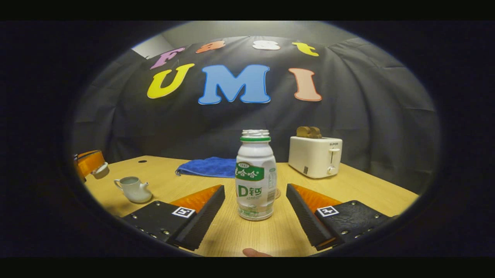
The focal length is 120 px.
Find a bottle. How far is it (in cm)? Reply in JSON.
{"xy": [255, 161], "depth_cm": 15.3}
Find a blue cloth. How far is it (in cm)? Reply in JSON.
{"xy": [217, 167], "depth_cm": 41.2}
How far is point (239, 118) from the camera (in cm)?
53.3
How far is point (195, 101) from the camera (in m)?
0.514
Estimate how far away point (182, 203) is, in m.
0.087
